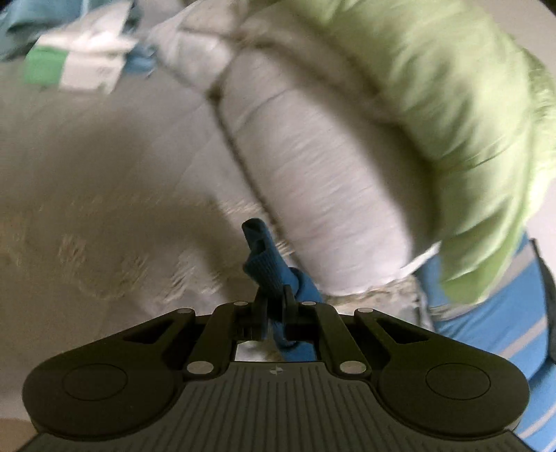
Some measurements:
What distance is the point at (313, 119) from the camera at? Reply in plain English.
The camera is 21cm from the point at (313, 119).
distance camera the point at (213, 293)
Reply in plain English.
Depth: 22cm.
Order the point at (179, 294) and the point at (202, 205) by distance to the camera: which is closest? Reply in plain English.
The point at (179, 294) is the nearer one.
If I drew a straight line from the point at (179, 294) to the point at (229, 224), how long would it be? Reply in plain English.
Estimated: 9cm.
